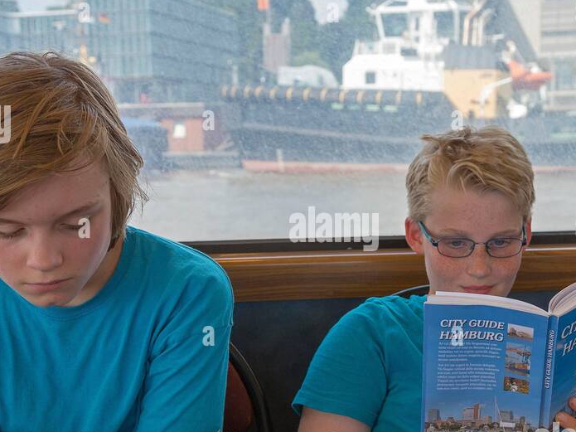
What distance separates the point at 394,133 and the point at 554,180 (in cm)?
51

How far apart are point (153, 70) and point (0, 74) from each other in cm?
111

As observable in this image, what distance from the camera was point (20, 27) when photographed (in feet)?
8.00

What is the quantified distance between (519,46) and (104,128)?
1.53 metres

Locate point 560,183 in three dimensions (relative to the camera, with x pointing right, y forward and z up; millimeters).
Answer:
(818, 2568, 97)

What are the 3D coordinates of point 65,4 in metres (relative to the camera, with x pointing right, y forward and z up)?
(-0.61, 2.44, 0.57)

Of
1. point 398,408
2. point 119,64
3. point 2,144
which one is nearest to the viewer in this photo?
point 2,144

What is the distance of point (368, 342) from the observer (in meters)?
1.68

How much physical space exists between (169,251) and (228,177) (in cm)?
95

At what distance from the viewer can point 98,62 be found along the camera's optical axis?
2.47 meters

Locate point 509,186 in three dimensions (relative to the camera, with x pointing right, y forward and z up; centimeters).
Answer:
(43, 167, 6)

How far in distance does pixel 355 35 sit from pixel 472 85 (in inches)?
14.7

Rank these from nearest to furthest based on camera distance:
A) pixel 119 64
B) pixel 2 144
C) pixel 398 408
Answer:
pixel 2 144 → pixel 398 408 → pixel 119 64

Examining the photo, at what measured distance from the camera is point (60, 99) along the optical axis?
1.37 m

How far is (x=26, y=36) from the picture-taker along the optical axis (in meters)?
2.44

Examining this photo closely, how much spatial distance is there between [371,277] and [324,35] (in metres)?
0.74

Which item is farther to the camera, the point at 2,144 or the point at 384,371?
the point at 384,371

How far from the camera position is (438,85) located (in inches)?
100

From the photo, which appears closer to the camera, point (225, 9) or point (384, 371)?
point (384, 371)

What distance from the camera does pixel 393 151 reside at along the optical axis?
254cm

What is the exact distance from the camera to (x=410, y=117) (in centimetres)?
254

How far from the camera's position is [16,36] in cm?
244

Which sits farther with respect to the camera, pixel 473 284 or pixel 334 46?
pixel 334 46
